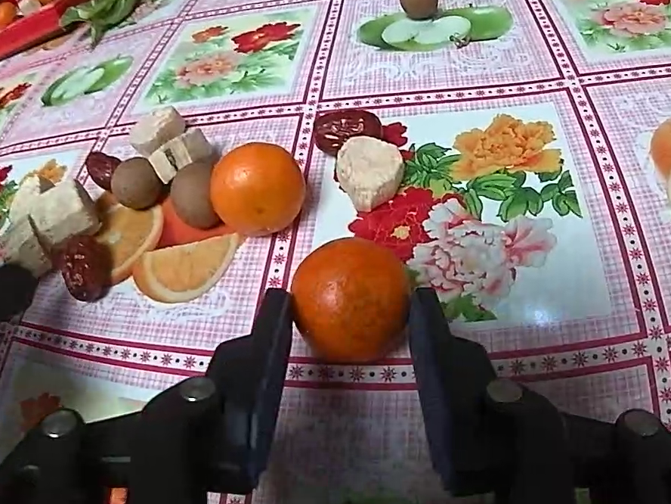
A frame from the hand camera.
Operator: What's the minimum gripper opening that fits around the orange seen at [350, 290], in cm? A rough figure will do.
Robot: 3 centimeters wide.
